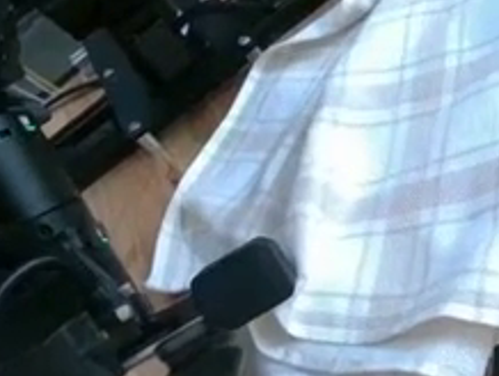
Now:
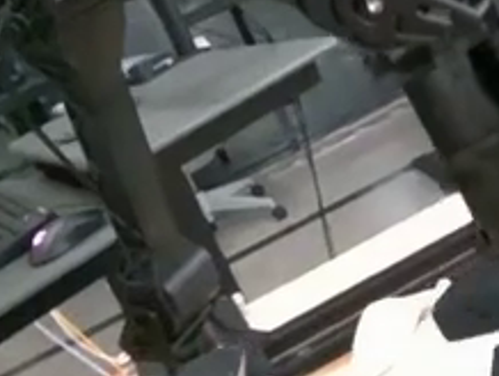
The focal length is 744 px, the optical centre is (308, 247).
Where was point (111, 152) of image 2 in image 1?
out of view
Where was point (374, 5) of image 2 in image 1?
out of view
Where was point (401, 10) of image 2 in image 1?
out of view
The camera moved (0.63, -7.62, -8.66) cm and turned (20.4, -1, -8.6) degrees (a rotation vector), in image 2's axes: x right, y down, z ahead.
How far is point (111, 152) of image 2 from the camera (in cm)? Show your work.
Match in image 1: out of view, so can't triangulate
Depth ~ 55.2 cm
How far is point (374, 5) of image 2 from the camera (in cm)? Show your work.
Match in image 1: out of view, so can't triangulate
Depth ~ 38.4 cm
